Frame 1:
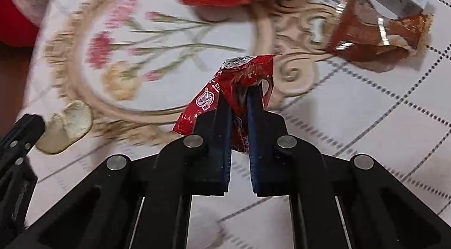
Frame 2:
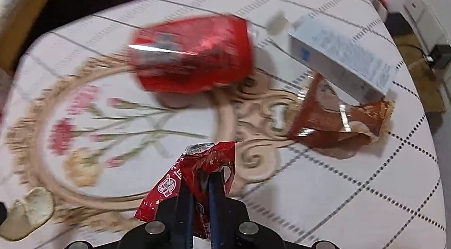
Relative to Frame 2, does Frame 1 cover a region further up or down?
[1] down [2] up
1
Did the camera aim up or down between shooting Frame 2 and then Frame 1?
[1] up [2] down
2
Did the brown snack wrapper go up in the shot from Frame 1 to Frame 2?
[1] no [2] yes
1
